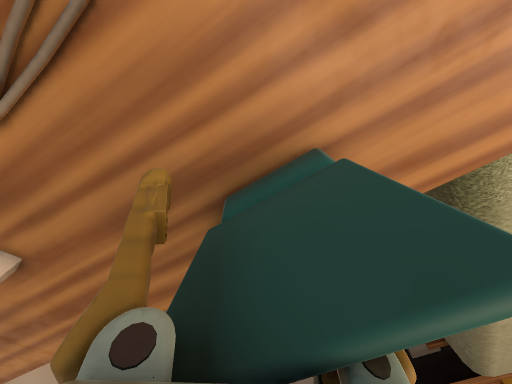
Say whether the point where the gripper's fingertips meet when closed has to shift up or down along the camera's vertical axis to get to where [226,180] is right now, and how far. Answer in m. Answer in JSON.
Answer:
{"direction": "up", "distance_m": 0.022}

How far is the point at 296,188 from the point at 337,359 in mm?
105

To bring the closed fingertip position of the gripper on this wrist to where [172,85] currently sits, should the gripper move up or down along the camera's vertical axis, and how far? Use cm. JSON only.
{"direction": "up", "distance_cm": 10.6}

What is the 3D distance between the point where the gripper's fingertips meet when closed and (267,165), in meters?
0.096

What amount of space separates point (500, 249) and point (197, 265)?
0.126 m

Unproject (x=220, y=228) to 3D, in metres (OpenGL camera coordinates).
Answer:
(-0.029, -0.029, -0.156)

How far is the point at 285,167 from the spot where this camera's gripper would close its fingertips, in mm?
91

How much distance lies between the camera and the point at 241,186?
0.233m

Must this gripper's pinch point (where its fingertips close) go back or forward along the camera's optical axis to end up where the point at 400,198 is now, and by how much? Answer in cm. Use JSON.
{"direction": "back", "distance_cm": 5.9}

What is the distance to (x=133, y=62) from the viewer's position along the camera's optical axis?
16.9 centimetres

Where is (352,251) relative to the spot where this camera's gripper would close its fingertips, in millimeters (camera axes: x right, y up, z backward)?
(39, -13, 68)

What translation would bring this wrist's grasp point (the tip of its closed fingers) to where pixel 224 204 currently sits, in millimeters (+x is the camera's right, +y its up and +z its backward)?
(-31, -6, -88)

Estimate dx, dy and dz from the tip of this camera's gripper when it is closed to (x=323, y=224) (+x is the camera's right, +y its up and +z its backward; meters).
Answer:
(0.036, -0.007, 0.047)

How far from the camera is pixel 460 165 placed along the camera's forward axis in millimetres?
235

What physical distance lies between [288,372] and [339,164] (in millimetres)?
121

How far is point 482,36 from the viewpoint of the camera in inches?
6.82

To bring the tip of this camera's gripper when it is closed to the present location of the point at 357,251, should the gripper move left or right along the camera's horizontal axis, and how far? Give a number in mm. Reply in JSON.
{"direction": "right", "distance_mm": 40}

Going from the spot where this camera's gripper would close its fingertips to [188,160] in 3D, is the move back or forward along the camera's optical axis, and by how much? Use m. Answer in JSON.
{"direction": "forward", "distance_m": 0.078}

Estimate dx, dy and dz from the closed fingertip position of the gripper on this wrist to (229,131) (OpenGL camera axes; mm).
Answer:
(-22, 71, -66)

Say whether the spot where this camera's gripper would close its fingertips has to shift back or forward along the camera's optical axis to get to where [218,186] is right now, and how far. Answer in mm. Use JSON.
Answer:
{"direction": "forward", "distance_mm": 96}
